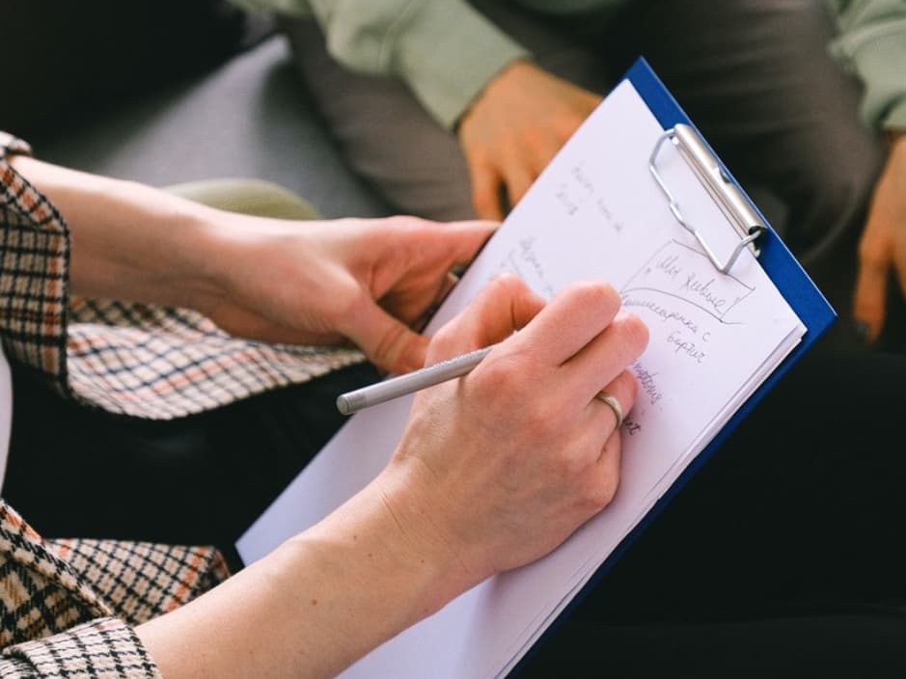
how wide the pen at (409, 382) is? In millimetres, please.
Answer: 10 millimetres.
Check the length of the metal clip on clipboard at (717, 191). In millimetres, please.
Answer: 91 millimetres.
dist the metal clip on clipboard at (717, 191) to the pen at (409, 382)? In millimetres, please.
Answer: 220 millimetres.
